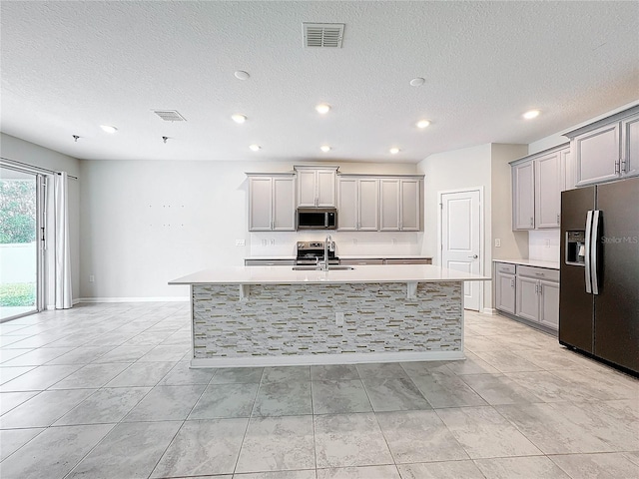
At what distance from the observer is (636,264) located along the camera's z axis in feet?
7.89

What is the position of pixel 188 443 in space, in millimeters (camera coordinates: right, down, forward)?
(-777, 1208, 1708)

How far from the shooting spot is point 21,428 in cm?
185

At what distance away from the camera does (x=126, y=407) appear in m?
2.08

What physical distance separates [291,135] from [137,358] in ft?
10.6

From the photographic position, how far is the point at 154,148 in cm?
468

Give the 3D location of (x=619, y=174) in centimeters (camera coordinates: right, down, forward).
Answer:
(289, -63, 278)

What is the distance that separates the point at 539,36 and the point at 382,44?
3.54ft

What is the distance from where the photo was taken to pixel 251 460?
1573mm

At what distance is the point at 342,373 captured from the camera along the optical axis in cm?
258

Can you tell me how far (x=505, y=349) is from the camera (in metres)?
3.09

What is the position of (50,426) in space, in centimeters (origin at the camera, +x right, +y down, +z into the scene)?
(-175, 121, 187)

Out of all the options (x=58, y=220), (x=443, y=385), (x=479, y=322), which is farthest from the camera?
(x=58, y=220)

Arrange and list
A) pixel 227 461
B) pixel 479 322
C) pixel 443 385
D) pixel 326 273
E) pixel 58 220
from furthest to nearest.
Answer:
pixel 58 220 > pixel 479 322 > pixel 326 273 > pixel 443 385 > pixel 227 461

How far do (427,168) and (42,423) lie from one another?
5.63m

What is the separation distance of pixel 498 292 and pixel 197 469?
14.4 feet

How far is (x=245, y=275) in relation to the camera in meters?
2.66

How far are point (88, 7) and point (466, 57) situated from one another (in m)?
2.62

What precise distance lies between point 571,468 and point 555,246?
132 inches

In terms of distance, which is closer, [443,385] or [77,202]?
[443,385]

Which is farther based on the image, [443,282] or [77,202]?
[77,202]

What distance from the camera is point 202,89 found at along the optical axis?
9.10 ft

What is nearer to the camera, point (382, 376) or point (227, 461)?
point (227, 461)
